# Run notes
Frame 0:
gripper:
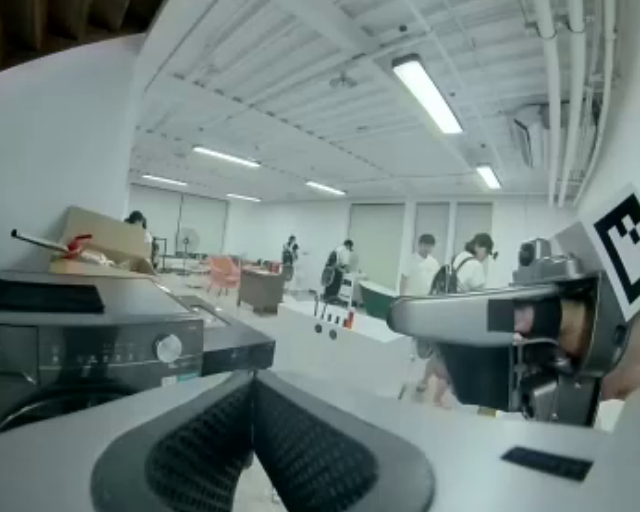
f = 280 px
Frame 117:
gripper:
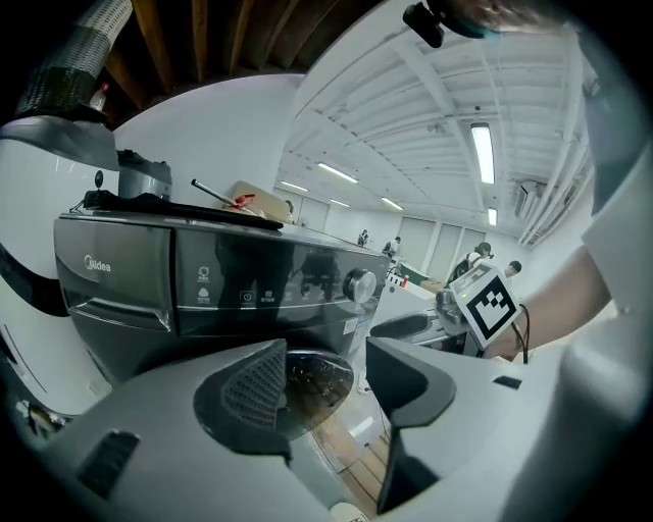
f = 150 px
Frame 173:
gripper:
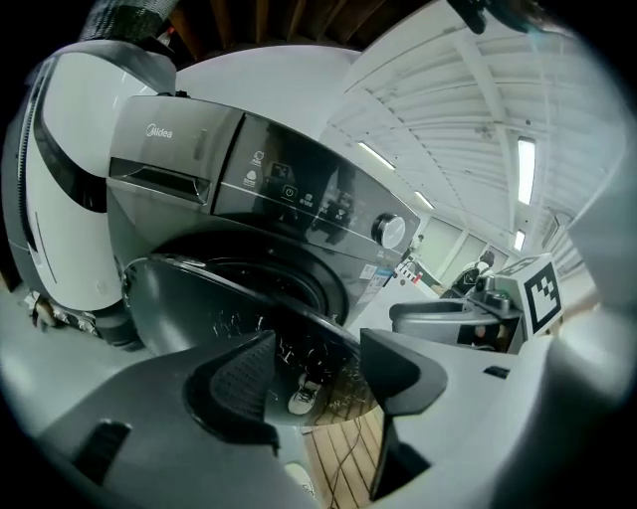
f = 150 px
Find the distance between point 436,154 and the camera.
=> 2.13 m.
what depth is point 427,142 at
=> 1.98 m.
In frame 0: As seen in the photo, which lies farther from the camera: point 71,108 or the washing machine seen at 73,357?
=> Point 71,108.
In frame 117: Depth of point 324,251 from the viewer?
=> 0.22 m.
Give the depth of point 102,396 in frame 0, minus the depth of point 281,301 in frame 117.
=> 0.26 m.
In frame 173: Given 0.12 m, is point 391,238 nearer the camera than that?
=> No.
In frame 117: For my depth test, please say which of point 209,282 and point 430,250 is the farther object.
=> Point 430,250.
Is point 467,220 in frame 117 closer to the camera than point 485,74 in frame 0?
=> No.
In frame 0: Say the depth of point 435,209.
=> 5.73 m.
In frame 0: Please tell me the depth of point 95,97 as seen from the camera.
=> 1.32 m.
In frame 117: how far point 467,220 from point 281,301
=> 6.03 m.
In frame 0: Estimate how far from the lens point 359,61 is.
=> 1.78 m.
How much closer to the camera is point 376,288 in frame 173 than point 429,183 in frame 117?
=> 2.65 m.
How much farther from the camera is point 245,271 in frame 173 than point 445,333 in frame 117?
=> 0.08 m.
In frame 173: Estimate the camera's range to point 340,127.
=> 3.04 m.
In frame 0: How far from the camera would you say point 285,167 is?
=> 5.11 m.
